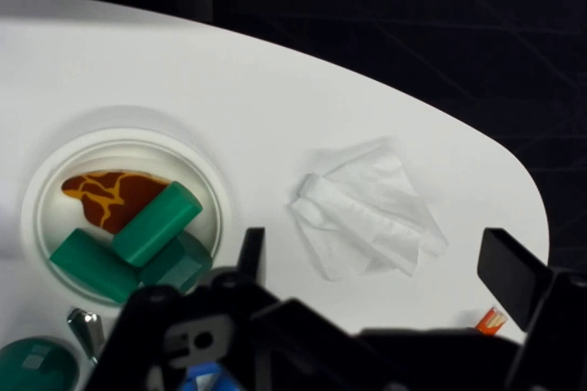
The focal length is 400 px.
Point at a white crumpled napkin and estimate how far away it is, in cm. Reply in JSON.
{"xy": [364, 212], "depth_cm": 31.8}
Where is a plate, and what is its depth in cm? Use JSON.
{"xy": [33, 217], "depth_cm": 28.1}
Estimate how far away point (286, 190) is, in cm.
33.2
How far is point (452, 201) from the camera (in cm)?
36.9
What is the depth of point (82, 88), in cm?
28.1
